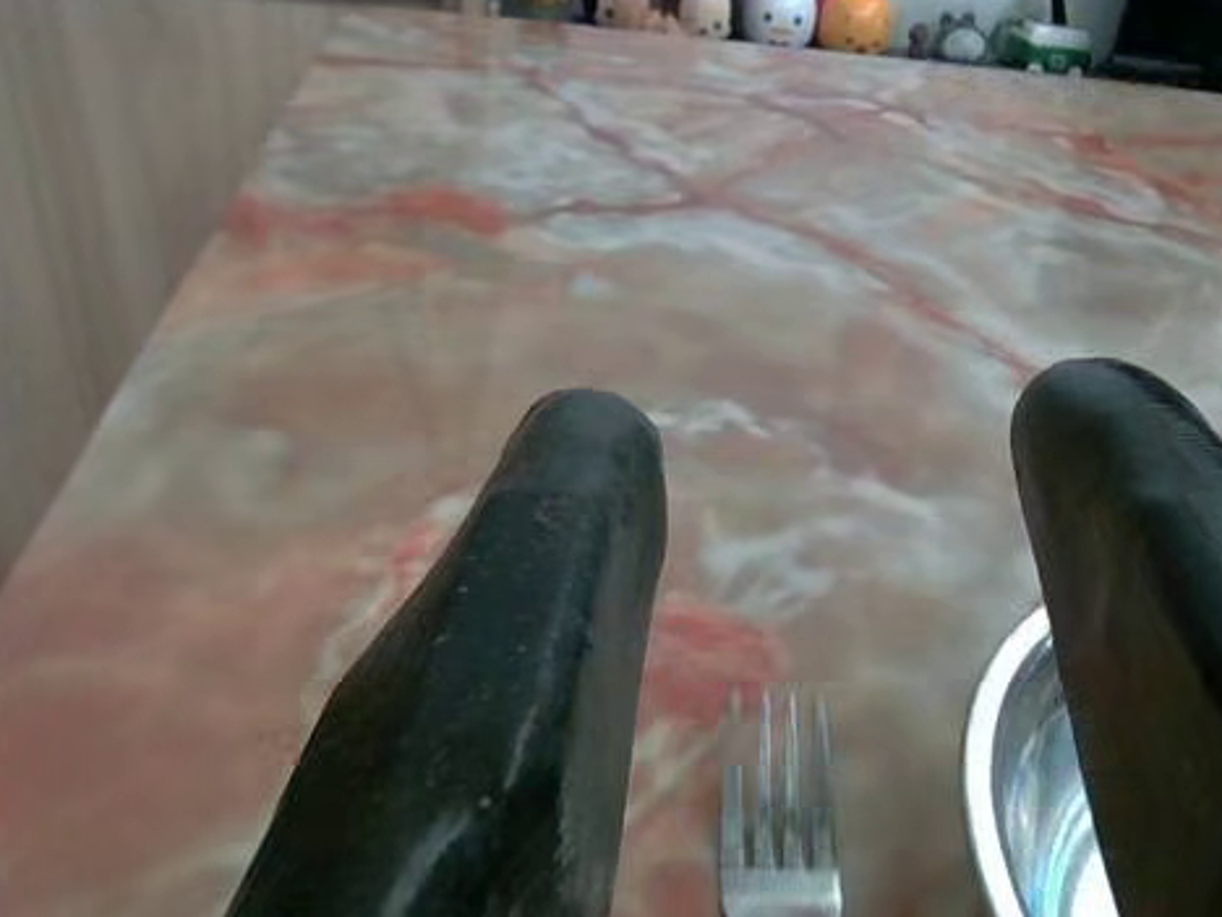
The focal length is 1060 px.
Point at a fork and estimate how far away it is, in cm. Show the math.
Location: (779, 871)
Opposite edges: (719, 850), (839, 850)
Span in the image = 839 - 719 = 120 px
Real span ≈ 2.4 cm
Distance from the camera = focal length · real span / span in the image = 1060 · 2.4 / 120 = 21.2 cm
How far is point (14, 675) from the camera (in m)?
0.216
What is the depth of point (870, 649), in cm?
25.5
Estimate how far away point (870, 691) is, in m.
0.243
